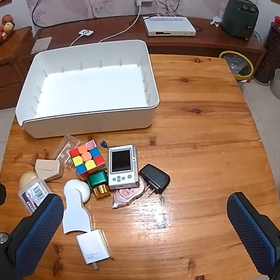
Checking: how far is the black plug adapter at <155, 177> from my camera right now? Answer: I'd say 36.1cm.
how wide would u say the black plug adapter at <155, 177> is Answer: I'd put it at 4.2cm.
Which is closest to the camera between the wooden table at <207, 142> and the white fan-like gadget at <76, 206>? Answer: The nearer one is the white fan-like gadget.
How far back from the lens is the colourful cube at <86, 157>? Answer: Roughly 34.3cm from the viewpoint.
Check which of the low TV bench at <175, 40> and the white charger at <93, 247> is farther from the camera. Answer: The low TV bench, it's more distant.
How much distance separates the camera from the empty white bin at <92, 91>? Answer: I'd estimate 48.9cm.
